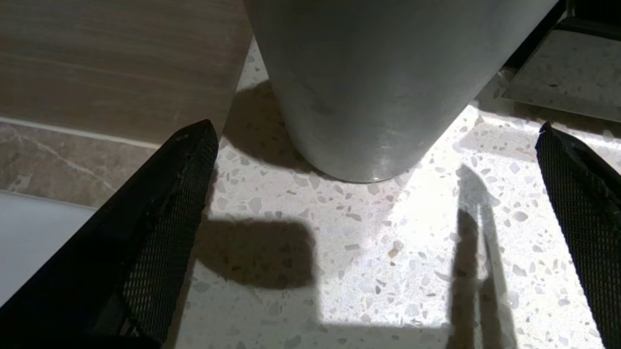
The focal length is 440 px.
How far away from the viewer does the spot at pixel column 426, row 252 sit? [cm]
15.2 centimeters
camera to the grey cup near column 375, row 58 distance pls
[cm]
7.6 centimeters
From the viewpoint of this shot, is the spot at pixel column 566, row 335 under 20 centimeters away? (yes/no)
Yes
By how much does the camera's distance to the spot at pixel column 327, row 202 exceed its distance to the spot at pixel column 481, row 32? [cm]
9.2 centimeters
How far would I have to move to get from the spot at pixel column 312, row 59 to the grey cup near column 375, row 58 in a straight line? [cm]
1.3 centimeters
How far away from the viewer does the spot at pixel column 389, row 32 sit? [cm]
6.7 centimeters
Depth estimate for the spot at pixel column 136, row 257, please. [cm]
7.9 centimeters
please estimate depth for the spot at pixel column 312, row 59
[cm]
8.3 centimeters
